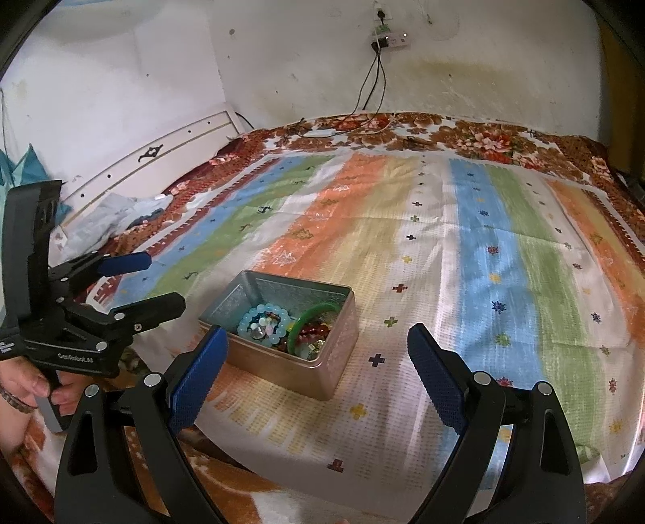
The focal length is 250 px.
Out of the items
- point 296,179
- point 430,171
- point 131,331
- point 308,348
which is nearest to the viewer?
point 131,331

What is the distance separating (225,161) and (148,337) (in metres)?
0.940

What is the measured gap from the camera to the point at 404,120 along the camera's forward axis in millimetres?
902

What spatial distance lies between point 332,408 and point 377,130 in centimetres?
101.3

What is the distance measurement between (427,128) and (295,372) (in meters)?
1.002

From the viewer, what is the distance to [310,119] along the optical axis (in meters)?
1.121

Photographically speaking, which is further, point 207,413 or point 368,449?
point 207,413

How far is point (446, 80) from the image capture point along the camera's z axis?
742 mm

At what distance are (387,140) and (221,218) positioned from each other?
0.665 meters

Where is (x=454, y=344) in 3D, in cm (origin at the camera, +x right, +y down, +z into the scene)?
(14.3, 8.6, 23.0)

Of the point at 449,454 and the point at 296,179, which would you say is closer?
the point at 449,454

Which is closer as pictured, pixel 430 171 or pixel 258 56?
pixel 430 171

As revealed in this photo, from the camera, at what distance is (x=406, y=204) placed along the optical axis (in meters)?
0.469

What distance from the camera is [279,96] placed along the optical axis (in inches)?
42.92

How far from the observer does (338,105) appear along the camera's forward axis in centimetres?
103.1

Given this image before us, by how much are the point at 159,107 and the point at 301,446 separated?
4.447 feet

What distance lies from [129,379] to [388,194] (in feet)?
1.820

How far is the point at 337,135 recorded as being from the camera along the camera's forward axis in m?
0.960

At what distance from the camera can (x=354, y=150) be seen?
79.9 centimetres

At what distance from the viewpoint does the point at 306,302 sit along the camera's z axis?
10.75 inches

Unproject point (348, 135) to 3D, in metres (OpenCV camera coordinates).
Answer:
(0.111, -0.536, 0.934)

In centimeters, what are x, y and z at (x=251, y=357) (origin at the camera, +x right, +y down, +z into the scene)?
(-6.5, 8.6, 21.0)

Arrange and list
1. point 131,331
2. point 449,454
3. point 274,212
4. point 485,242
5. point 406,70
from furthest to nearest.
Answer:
point 406,70, point 274,212, point 485,242, point 449,454, point 131,331
